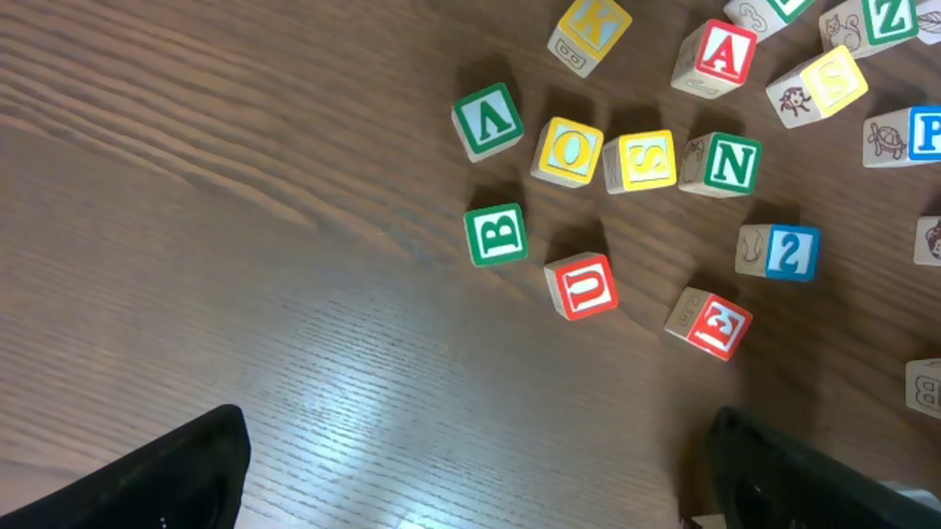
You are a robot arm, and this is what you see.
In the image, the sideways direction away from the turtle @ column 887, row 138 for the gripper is left.
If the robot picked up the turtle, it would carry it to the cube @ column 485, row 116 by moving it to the left in the frame.
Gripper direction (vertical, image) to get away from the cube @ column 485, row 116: down.
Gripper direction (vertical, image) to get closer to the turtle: up.
